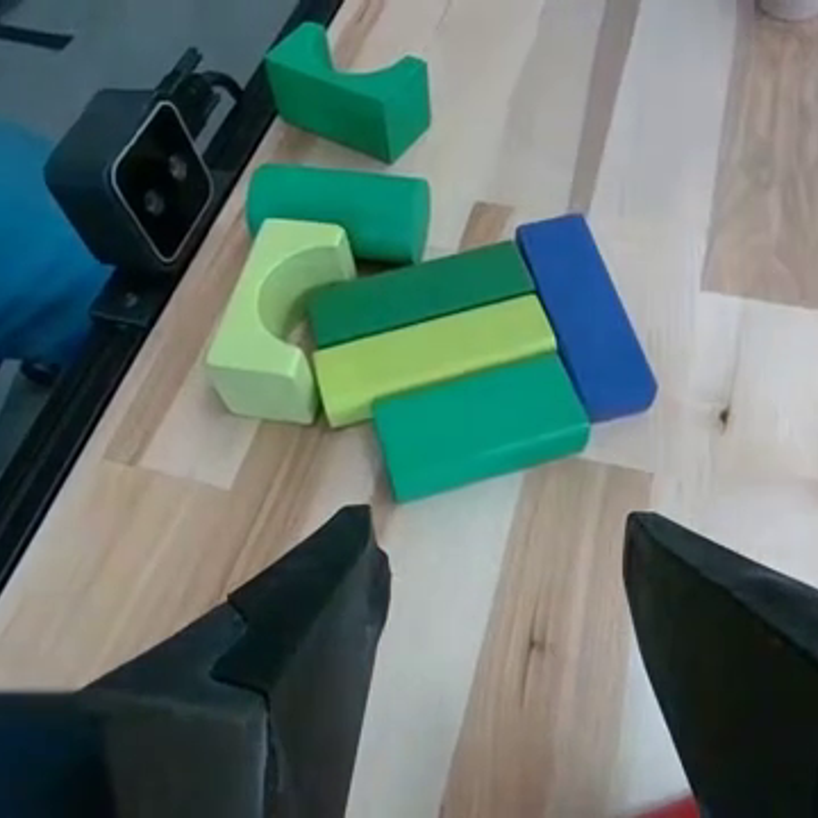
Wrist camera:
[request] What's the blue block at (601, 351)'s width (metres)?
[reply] 0.023
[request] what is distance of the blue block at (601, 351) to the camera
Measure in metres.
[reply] 0.229
